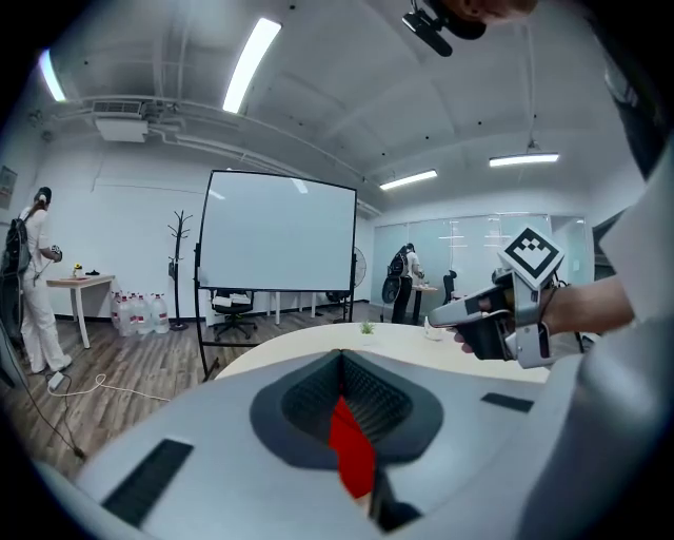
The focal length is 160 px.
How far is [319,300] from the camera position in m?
3.79

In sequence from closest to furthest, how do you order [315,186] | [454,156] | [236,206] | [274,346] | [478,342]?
[478,342] < [274,346] < [236,206] < [315,186] < [454,156]

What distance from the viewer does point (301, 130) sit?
2.51 m

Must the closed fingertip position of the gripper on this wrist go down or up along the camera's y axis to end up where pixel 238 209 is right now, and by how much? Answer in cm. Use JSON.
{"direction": "up", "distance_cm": 50.8}

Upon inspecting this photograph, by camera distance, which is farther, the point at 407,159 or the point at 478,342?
the point at 407,159

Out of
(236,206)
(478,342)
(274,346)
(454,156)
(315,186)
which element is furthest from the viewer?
(454,156)

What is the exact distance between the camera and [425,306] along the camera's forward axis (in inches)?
138.38

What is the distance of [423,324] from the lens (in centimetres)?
291.6

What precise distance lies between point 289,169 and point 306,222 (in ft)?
6.62

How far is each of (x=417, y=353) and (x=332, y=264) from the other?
907mm

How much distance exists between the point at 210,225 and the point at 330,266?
95.7 centimetres

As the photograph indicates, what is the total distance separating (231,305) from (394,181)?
3.56 metres

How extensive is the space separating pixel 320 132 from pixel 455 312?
378.8 centimetres

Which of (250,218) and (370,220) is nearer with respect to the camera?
(250,218)

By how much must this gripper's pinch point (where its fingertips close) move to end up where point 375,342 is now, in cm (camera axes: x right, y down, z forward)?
(14.6, 22.8, 48.7)

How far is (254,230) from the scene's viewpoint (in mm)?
1047

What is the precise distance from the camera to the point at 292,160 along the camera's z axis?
2885 mm

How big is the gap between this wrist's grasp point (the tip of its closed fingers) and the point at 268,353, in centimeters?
47.1

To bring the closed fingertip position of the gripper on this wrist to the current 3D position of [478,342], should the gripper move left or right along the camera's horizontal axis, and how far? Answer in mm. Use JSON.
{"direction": "right", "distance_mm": 169}

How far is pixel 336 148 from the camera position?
3.05m

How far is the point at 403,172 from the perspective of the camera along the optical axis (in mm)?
3522

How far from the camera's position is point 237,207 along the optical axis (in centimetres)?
99.1

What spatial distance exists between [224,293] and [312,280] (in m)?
1.71

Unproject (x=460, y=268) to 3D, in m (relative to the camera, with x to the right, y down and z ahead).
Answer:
(2.708, -0.083, 2.959)

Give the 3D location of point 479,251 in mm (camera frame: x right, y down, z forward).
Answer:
(3000, -435, 2660)

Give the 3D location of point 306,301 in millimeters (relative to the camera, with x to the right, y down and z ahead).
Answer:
(-678, 655, 3515)

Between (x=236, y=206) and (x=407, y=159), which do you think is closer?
(x=236, y=206)
